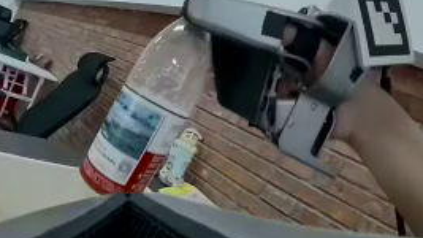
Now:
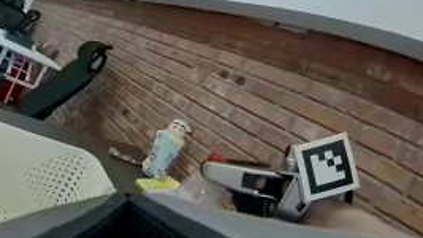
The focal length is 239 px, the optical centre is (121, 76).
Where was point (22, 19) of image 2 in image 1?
[10, 29]
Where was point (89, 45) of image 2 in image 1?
[90, 57]
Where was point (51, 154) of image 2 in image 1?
hidden
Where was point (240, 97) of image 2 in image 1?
hidden
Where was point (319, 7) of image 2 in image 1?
hidden
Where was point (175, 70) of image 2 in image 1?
hidden
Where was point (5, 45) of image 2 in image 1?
out of view
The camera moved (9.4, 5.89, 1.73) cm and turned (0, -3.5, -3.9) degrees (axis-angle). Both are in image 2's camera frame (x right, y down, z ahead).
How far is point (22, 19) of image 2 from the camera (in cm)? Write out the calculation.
In image 1: (10, 29)
Lens distortion: too large to triangulate
Estimated depth ≈ 316.9 cm
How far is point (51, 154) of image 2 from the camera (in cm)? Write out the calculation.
In image 1: hidden, so can't triangulate
Estimated depth ≈ 36.6 cm
